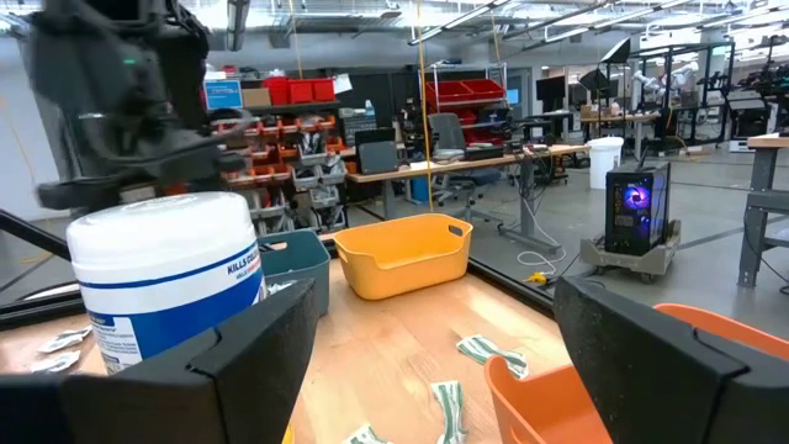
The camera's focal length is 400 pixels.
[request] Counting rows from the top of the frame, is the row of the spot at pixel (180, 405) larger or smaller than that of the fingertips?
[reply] larger
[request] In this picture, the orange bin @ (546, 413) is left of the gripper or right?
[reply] right
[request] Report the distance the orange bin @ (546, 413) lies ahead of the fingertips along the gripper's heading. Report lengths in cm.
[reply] 14.2
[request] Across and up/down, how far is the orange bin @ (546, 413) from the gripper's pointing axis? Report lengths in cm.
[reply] right: 10.6 and down: 19.1
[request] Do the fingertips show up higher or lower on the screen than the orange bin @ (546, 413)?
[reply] higher
